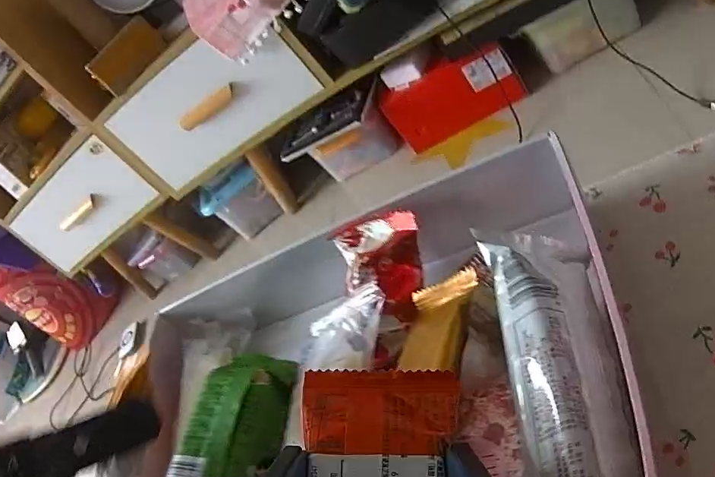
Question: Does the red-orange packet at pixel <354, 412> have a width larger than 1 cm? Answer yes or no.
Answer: yes

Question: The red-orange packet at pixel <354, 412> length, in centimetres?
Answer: approx. 3.7 cm

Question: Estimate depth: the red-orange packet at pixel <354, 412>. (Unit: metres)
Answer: approx. 0.135 m

